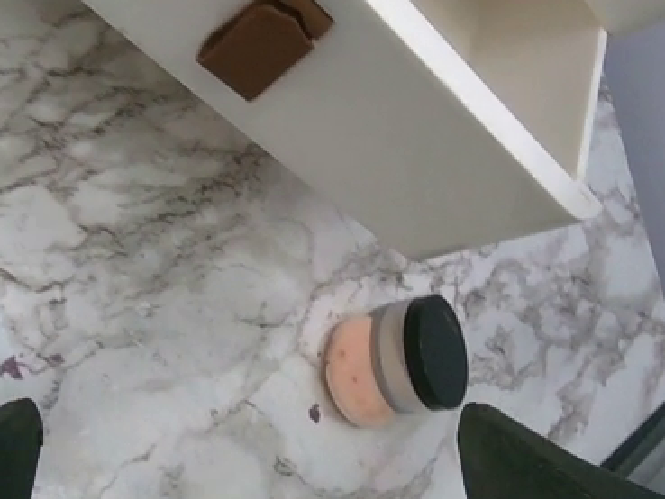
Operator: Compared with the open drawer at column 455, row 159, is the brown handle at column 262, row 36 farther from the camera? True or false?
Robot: false
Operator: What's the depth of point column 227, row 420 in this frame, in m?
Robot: approximately 0.313 m
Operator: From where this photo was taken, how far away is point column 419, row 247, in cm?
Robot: approximately 29.3 cm
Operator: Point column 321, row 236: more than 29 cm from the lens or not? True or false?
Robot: true
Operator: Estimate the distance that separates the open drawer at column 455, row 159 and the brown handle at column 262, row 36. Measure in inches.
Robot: approximately 3.0 in
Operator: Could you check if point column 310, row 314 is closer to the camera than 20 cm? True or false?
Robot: false
